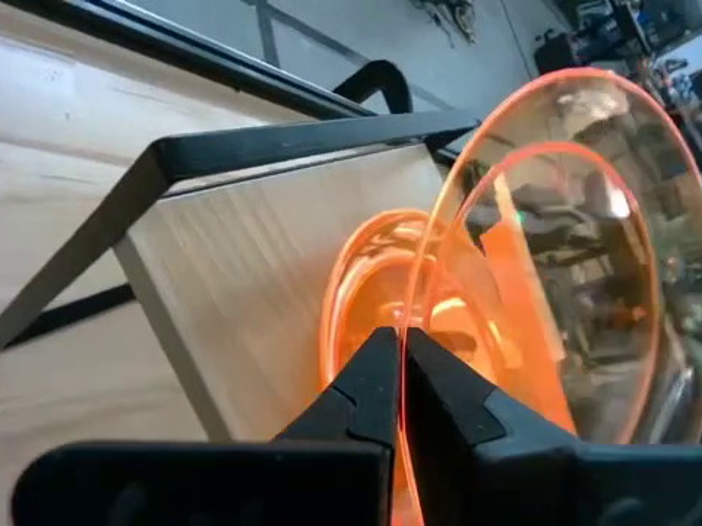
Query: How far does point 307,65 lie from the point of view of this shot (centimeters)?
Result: Estimated at 214.1 cm.
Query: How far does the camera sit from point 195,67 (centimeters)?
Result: It's 37.5 cm away.
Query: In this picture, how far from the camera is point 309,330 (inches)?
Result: Point 309,330 sits about 6.6 in away.
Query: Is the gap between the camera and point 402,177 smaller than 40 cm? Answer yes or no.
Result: yes
